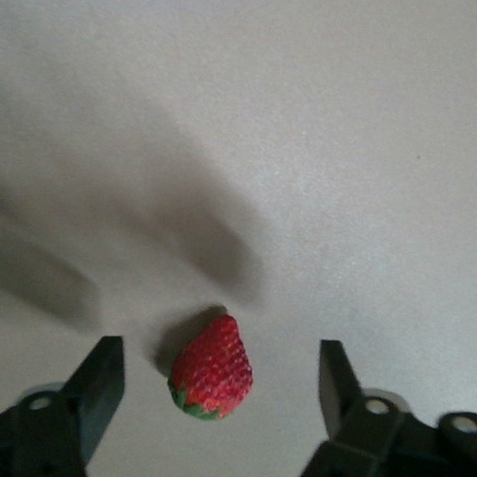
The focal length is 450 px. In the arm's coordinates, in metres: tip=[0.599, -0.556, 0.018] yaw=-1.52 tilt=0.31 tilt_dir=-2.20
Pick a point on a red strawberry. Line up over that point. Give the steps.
Red strawberry: pixel (211, 379)
Where the gripper would land: (219, 367)
Offset right in the image: about -0.003 m
Offset up in the image: about -0.004 m
Image right, in the arm's axes = (cos(yaw), sin(yaw)) = (cos(-1.52), sin(-1.52)) = (0.051, -0.999)
Image up, in the arm's axes = (-sin(yaw), cos(yaw)) = (0.999, 0.051)
Move = offset right * image right + offset up * image up = -0.003 * (0.051, -0.999) + (-0.004) * (0.999, 0.051) = (-0.004, 0.003) m
Goal = tip + move = (0.599, -0.556) + (-0.004, 0.003) = (0.595, -0.553) m
Distance to move = sqrt((-0.004)^2 + 0.003^2) = 0.005 m
Already lined up (within 0.02 m)? 0.005 < 0.02, so yes
